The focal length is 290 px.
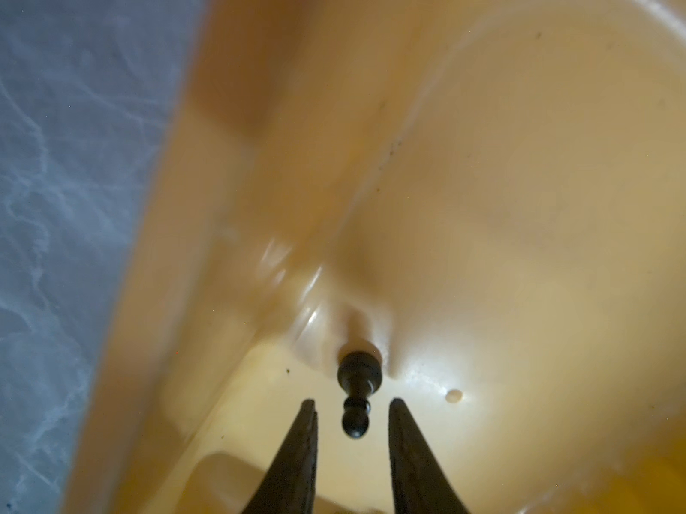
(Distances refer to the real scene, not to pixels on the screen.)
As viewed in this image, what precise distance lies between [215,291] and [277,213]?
3.6 centimetres

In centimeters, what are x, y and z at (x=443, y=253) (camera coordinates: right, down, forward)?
(3.1, -0.1, 8.7)

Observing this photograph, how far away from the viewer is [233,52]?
7.5 centimetres

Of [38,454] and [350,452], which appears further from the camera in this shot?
[38,454]

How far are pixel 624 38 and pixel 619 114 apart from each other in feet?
0.05

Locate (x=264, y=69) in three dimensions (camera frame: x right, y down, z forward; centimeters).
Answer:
(-2.0, -4.6, 7.5)

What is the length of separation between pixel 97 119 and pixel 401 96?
0.09 m

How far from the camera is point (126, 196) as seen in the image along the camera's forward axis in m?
0.09

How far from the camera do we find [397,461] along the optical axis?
0.254 feet

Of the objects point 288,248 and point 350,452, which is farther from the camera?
point 350,452

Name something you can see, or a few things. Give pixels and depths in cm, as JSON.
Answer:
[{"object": "black pawn", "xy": [359, 369], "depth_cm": 9.8}]

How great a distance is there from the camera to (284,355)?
106 mm

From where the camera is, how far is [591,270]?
8.5cm

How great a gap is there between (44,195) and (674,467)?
22.5 centimetres

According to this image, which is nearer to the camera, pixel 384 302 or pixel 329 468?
pixel 384 302

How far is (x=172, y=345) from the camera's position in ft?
0.37

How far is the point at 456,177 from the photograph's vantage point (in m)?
0.08

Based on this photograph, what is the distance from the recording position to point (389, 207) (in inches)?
3.28
